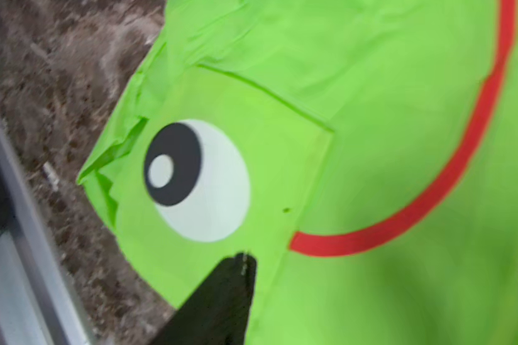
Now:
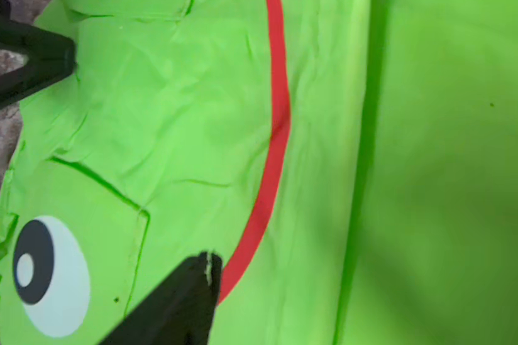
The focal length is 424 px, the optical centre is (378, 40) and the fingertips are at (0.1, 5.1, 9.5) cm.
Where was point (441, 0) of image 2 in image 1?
out of view
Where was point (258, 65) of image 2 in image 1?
[478, 4]
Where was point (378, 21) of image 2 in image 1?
out of view
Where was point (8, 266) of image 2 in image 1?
[134, 166]
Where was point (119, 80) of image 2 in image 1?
out of view
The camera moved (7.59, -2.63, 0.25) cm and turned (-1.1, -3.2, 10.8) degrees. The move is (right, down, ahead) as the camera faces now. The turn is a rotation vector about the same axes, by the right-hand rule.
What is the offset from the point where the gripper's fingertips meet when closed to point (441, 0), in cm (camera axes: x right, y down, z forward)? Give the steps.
Match in image 1: out of view, so can't triangulate
Depth by eye ≈ 12.3 cm
Right of the camera = (x − centre x) × depth ÷ focal length = (441 − 378) × 12.3 ÷ 424 = 1.8 cm
Down from the camera = (y − centre y) × depth ÷ focal length = (0 − 40) × 12.3 ÷ 424 = -1.2 cm
Offset = (right, down, depth) − fingertips = (1.8, -1.2, 12.3) − (0.1, 5.1, 9.5) = (1.7, -6.3, 2.8) cm
Is that point where the fingertips would close? no
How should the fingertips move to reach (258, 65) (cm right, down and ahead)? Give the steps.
Match in image 1: (478, 4)
Lens distortion: small
Without the rotation = (478, 4) rotated by (1.1, 3.2, -10.8) degrees = (494, -25)
Shift in x = 494 − 258 = 236 px
Pixels from centre = 494 − 378 = 116 px
Depth = (focal length × move right − pixels from centre × move ahead) ÷ shift = (424 × 7.59 − 116 × 0.25) ÷ 236 = (3218.16 − 29) ÷ 236 = 3189.16 ÷ 236 = 13.5 cm
Right of the camera = (x − centre x) × depth ÷ focal length = (258 − 378) × 13.5 ÷ 424 = -3.8 cm
Down from the camera = (y − centre y) × depth ÷ focal length = (65 − 40) × 13.5 ÷ 424 = 0.8 cm
Offset = (right, down, depth) − fingertips = (-3.8, 0.8, 13.5) − (0.1, 5.1, 9.5) = (-3.9, -4.3, 4.0) cm
Is that point where the fingertips would close? no
